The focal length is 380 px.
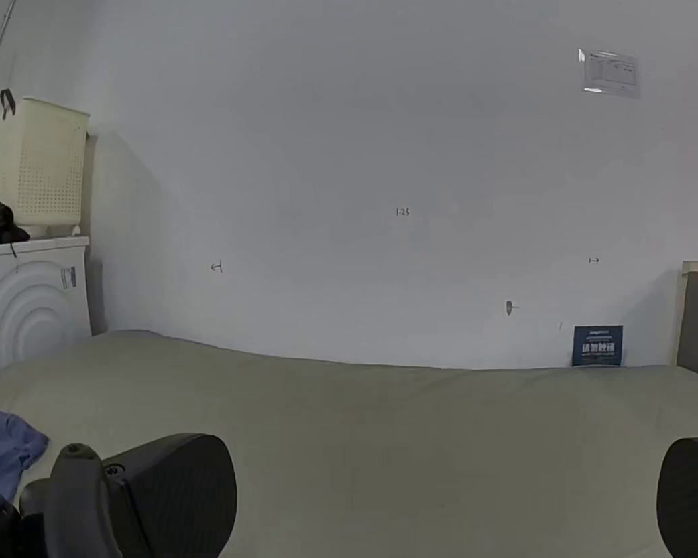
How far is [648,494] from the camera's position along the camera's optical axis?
401 mm

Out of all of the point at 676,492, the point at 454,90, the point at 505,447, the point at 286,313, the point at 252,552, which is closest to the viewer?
the point at 676,492

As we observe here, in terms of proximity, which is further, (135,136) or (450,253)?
(135,136)

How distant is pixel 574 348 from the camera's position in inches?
40.88

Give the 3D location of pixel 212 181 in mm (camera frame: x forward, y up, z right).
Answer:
(1271, 325, -486)

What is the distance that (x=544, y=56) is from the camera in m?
0.95

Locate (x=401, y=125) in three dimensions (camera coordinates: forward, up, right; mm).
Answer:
(1093, 467, 147)

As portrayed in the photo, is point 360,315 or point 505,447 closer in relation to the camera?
point 505,447

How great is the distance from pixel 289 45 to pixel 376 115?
419 mm

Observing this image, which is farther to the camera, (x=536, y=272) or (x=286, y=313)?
(x=286, y=313)

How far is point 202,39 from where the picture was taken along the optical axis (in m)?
1.23

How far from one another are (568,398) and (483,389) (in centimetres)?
21.9

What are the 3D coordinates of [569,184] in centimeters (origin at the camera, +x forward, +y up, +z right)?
(98.8, 28.7, 65.6)

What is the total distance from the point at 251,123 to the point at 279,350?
75.5 centimetres

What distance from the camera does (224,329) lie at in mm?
1315

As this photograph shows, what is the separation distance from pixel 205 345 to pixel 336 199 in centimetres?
67.8

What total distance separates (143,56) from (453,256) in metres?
1.49

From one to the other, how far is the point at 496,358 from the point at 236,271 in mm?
892

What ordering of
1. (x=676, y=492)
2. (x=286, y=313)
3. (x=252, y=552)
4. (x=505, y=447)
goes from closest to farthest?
(x=676, y=492), (x=252, y=552), (x=505, y=447), (x=286, y=313)

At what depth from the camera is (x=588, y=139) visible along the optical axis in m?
0.95

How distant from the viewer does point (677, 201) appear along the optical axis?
0.89 metres

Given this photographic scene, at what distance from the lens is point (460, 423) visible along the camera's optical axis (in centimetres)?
74.5

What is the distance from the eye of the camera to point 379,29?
3.516ft
